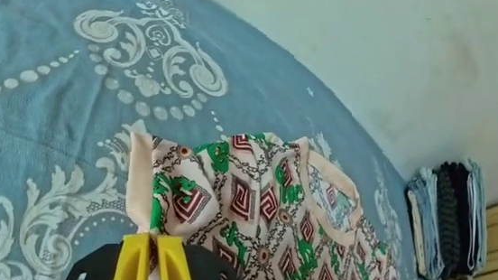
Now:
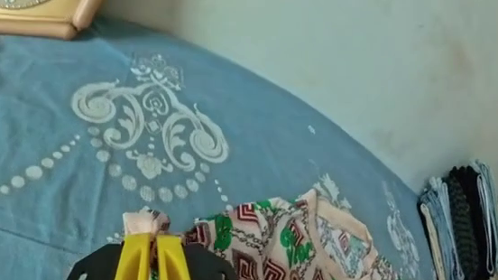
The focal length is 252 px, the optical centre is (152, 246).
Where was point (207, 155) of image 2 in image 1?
[205, 88]
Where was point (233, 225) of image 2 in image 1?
[229, 152]
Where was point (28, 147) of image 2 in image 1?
[25, 55]
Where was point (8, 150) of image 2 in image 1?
[5, 56]
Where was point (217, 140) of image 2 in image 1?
[217, 77]
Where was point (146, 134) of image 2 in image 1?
[146, 58]
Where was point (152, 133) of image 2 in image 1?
[152, 58]
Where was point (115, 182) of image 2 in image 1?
[110, 93]
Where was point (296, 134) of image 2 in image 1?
[294, 91]
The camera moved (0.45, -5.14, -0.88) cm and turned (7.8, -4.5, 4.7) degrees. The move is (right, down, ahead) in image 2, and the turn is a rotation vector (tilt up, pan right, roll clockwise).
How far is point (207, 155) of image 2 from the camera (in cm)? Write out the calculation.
Same point in image 1: (205, 88)
Lens distortion: too large to triangulate
Depth by eye ~ 31.5 cm
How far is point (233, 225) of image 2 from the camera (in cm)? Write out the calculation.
Same point in image 1: (229, 152)
Lens distortion: too large to triangulate
Depth by eye ~ 26.4 cm
